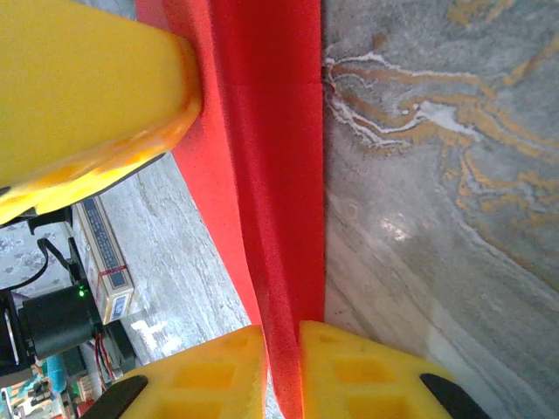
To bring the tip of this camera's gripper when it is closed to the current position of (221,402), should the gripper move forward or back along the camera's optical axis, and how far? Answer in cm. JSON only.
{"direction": "back", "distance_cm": 3.6}

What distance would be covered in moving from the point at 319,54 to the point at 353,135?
18mm

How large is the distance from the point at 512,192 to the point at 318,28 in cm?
4.8

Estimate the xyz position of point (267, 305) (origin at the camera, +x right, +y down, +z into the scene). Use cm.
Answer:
(-0.3, 2.6, 9.1)

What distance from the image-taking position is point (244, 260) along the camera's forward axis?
0.362 ft

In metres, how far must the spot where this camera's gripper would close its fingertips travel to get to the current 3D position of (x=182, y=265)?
0.086

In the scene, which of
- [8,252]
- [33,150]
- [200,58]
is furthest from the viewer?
[8,252]

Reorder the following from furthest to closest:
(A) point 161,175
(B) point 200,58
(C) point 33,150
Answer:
(A) point 161,175, (B) point 200,58, (C) point 33,150

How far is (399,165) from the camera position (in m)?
0.065

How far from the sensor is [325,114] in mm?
76

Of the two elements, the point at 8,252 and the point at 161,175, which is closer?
the point at 161,175

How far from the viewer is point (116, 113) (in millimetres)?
60

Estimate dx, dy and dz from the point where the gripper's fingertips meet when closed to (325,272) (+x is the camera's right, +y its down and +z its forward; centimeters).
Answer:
(1.0, -1.9, -0.6)

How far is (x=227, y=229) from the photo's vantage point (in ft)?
0.377

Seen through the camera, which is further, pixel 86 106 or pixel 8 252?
pixel 8 252

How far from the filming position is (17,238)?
57.6 cm

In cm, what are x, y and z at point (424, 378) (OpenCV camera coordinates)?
(2.6, 3.1, 6.2)

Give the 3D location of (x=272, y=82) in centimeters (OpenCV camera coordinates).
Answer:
(-0.2, -2.8, 7.4)

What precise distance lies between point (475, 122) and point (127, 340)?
0.336 meters

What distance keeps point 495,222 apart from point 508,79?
0.022 meters

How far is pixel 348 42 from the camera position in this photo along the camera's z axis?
68mm

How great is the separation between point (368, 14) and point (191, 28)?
39 millimetres

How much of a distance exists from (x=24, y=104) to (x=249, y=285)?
78 mm

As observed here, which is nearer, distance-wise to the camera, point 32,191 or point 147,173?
point 32,191

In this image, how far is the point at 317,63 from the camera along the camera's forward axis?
0.234 feet

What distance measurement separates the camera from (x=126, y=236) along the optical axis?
233 millimetres

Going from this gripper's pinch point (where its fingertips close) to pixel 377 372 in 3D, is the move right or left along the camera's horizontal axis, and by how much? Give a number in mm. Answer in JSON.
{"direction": "right", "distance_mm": 19}
